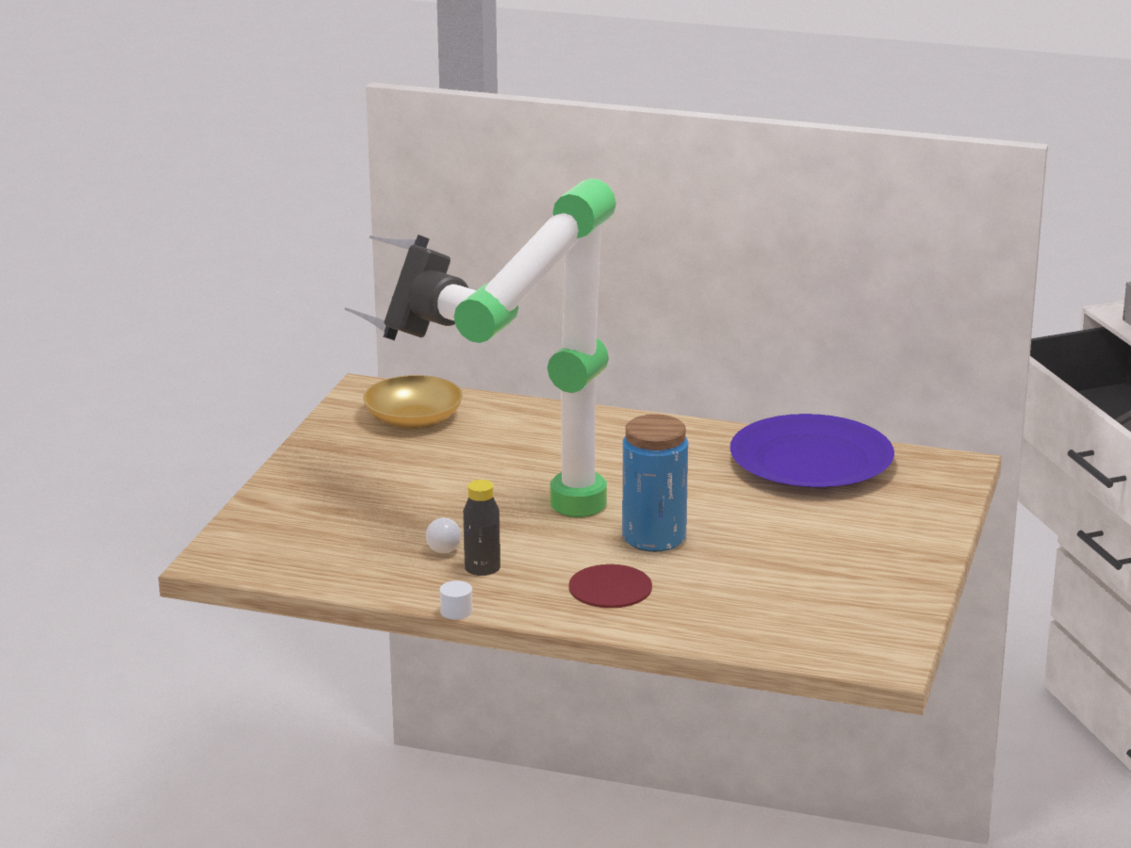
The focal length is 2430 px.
Pixel (1045, 344) vs pixel (801, 453): is the first one nearer the camera? Return a boolean.
false
How far from pixel (801, 453) is the ball seen at (443, 535)?
0.53 metres
Camera distance of the bowl seen at (413, 400)?
3.31 metres
